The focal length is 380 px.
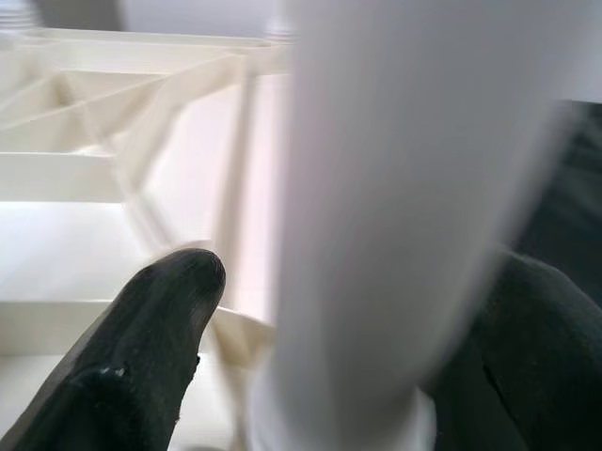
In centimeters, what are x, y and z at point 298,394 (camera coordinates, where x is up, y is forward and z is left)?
(-3.6, 7.9, 0.1)

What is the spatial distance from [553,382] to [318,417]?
4.4 centimetres

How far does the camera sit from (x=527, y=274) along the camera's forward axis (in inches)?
2.84

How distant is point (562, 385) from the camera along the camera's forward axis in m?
0.061

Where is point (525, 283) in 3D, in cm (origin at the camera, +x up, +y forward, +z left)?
(-1.2, 7.1, -4.2)

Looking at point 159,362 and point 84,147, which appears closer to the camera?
point 159,362

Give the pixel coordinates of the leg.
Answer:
(395, 189)

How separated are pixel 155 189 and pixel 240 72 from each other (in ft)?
0.780

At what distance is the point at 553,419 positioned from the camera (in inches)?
2.44

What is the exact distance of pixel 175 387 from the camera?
0.067 m

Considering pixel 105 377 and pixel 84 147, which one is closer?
pixel 105 377

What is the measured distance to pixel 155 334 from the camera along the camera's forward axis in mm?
63

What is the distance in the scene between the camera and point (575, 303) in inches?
2.54

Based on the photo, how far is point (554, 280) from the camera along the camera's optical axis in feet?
0.230

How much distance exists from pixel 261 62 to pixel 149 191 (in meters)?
0.263

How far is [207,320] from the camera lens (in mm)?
85

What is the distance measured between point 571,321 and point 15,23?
56.7 centimetres

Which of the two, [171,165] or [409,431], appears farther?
[171,165]
